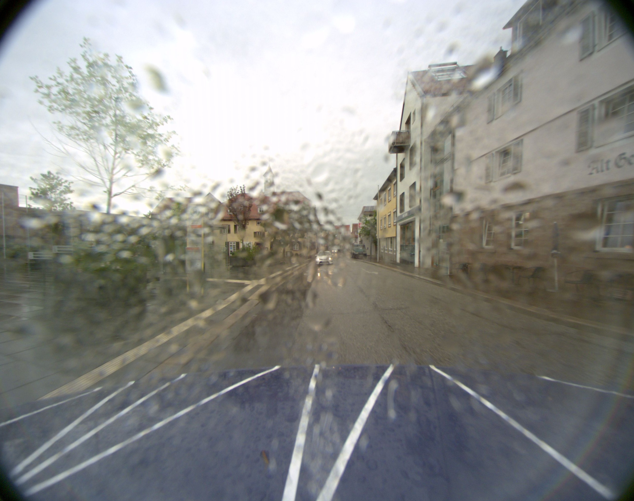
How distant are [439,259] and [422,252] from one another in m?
1.60

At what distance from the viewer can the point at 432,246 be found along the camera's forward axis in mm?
15511

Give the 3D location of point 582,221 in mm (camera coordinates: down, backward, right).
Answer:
(-892, -6353, 7548)

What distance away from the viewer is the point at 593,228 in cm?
615

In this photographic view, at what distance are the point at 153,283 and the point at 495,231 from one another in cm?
1404

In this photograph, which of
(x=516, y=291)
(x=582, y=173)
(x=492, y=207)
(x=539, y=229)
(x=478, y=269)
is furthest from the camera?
(x=478, y=269)

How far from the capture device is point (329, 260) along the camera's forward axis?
76.1 feet

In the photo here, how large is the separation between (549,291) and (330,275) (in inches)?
375

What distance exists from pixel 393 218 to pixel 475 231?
1692 centimetres

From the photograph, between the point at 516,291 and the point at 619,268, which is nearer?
the point at 619,268

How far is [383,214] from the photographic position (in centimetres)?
3379

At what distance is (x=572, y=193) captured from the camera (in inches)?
262

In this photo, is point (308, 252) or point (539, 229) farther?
point (308, 252)

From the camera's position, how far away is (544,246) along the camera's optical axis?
739 cm

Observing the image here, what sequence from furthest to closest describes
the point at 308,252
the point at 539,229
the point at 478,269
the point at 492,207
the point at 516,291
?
1. the point at 308,252
2. the point at 478,269
3. the point at 492,207
4. the point at 516,291
5. the point at 539,229

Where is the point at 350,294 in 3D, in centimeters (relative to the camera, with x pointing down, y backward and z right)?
(149, -793, 116)

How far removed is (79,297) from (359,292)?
27.9ft

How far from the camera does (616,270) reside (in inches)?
222

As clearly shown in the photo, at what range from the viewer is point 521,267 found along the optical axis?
27.0 ft

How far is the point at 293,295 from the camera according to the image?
8.27 meters

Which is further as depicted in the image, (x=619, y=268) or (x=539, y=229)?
(x=539, y=229)

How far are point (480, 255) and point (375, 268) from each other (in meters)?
8.06

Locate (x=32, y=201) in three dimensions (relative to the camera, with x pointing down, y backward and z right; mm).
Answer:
(-3640, -15680, -20139)
